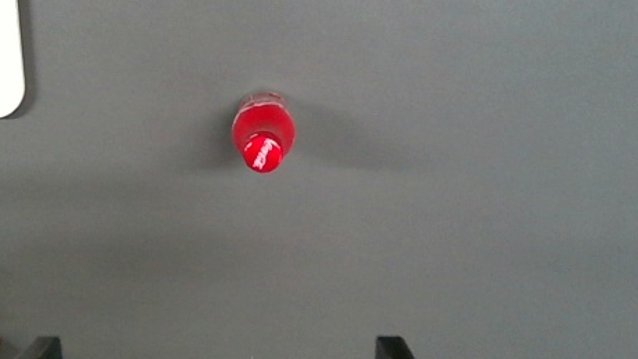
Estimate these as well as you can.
Where in the image can you see the red cap?
x=264, y=147
